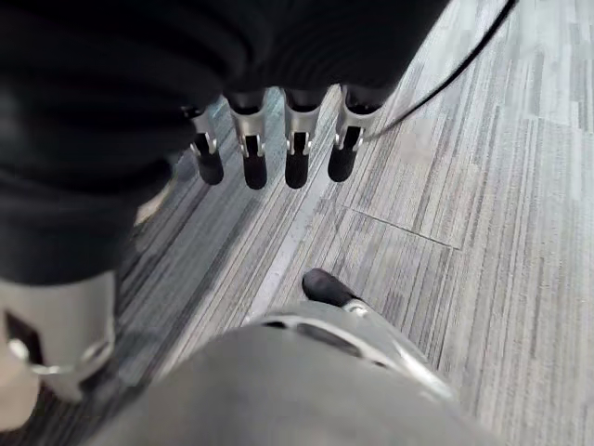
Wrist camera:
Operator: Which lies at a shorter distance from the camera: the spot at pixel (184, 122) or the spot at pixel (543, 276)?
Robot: Looks like the spot at pixel (184, 122).
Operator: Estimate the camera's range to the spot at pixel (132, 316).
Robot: Approximately 566 mm.
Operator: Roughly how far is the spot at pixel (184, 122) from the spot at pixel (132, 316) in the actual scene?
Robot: That's roughly 603 mm.
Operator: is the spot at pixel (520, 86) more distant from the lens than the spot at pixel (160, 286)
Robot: Yes
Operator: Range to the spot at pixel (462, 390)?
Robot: Looks like 488 mm.
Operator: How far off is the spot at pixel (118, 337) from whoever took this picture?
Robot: Approximately 554 mm.
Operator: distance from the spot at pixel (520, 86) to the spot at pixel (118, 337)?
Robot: About 1131 mm apart.
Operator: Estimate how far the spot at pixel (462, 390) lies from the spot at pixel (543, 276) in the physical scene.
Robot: About 278 mm apart.
